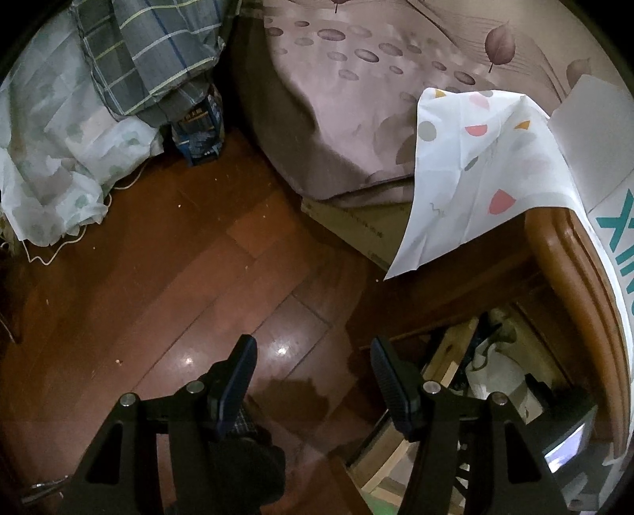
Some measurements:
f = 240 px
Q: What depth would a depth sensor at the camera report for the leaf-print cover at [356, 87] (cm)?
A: About 33.9 cm.
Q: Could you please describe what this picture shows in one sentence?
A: A robot's or hand-held device's black gripper jaws reach over a reddish-brown wooden floor in a cluttered room, with a leaf-patterned cover, a checked cloth and wooden furniture with an open drawer around it.
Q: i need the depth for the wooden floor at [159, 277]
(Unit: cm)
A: Maybe 50.5 cm.
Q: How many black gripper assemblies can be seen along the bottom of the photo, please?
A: There are two black gripper assemblies.
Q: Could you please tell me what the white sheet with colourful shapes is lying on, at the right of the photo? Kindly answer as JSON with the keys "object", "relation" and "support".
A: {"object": "white sheet with colourful shapes", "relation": "on", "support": "brown wooden furniture"}
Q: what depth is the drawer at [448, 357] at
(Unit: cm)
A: 20.1 cm or so.
